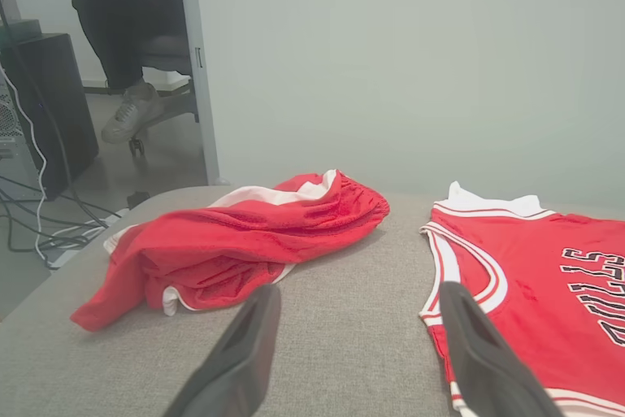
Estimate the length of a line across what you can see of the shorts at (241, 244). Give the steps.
Actual size: about 27.1 cm
Edge pixels: (92, 296), (382, 196)
Size in the image = sqrt((382 - 92)^2 + (296 - 196)^2) = 307 px
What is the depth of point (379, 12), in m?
0.701
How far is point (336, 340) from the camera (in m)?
0.307
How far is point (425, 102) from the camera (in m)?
0.785
